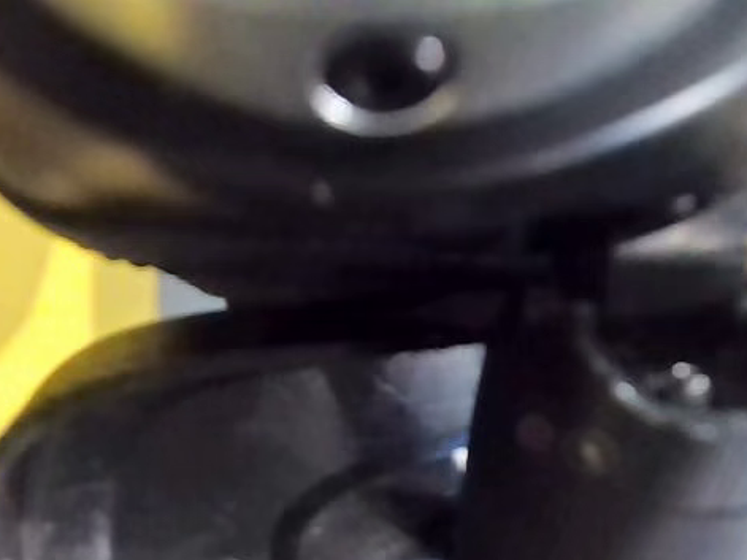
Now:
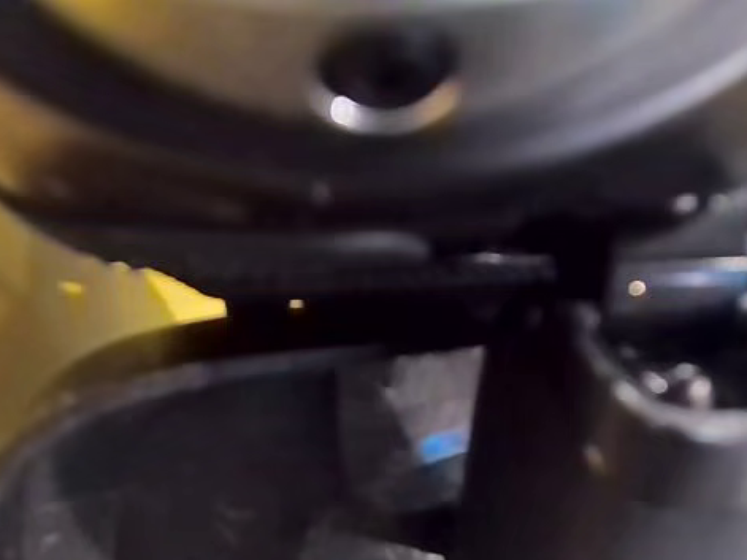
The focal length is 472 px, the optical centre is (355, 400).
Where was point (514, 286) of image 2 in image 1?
on the gripper
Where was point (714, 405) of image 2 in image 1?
on the gripper
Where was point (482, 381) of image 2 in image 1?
on the gripper
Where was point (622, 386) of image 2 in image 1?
on the gripper
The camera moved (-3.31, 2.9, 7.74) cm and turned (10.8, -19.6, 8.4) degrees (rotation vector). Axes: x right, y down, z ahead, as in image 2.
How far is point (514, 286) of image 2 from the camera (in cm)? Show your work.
Match in image 1: it moves with the camera, so can't triangulate
Estimated depth ≈ 6.0 cm
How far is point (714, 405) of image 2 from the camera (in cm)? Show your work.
Match in image 1: it moves with the camera, so can't triangulate
Estimated depth ≈ 4.7 cm
